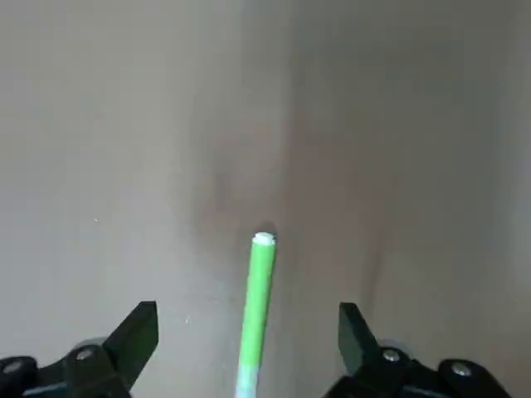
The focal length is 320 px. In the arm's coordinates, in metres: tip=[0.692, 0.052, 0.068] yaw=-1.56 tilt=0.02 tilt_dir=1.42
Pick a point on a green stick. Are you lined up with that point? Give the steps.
Green stick: pixel (257, 306)
Spot straight below the gripper: (255, 278)
Offset right in the image ≈ 0.001 m
Offset up in the image ≈ -0.018 m
Image right, in the arm's axes = (cos(yaw), sin(yaw)) = (cos(-1.56), sin(-1.56)) = (0.011, -1.000)
Image up, in the arm's axes = (-sin(yaw), cos(yaw)) = (1.000, 0.011)
Move = offset right * image right + offset up * image up = 0.001 * (0.011, -1.000) + (-0.018) * (1.000, 0.011) = (-0.018, -0.001) m
Target = tip + move = (0.692, 0.052) + (-0.018, -0.001) = (0.674, 0.051) m
Length of the move = sqrt((-0.018)^2 + (-0.001)^2) = 0.018 m
Lined up (within 0.02 m)? 0.018 < 0.02, so yes
